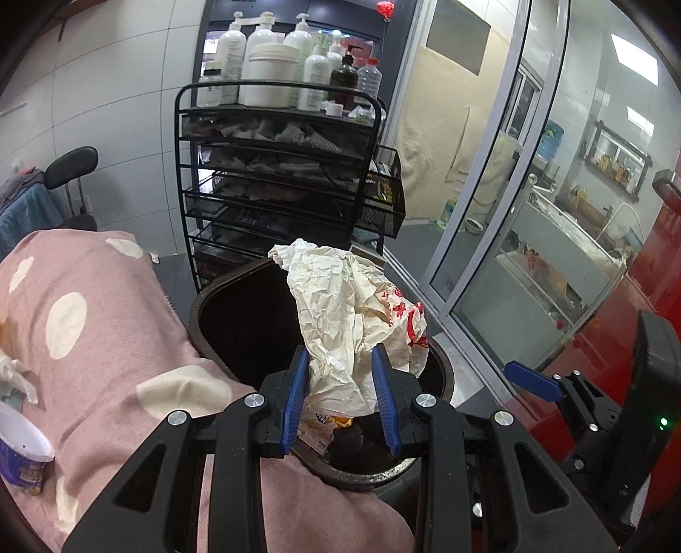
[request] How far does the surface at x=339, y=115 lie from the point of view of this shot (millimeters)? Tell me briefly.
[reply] The surface at x=339, y=115 has a depth from the camera of 464 millimeters.
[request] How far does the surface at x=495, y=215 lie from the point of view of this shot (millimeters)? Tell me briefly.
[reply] The surface at x=495, y=215 has a depth from the camera of 840 millimeters.
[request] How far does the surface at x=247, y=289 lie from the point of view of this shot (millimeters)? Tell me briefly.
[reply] The surface at x=247, y=289 has a depth from the camera of 345 millimeters.
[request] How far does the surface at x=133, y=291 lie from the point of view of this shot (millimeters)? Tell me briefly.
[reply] The surface at x=133, y=291 has a depth from the camera of 214 millimeters.
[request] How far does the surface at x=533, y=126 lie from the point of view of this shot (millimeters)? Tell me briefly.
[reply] The surface at x=533, y=126 has a depth from the camera of 575 millimeters.
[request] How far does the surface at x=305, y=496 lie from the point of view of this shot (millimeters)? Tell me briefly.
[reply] The surface at x=305, y=496 has a depth from the camera of 135 millimeters.
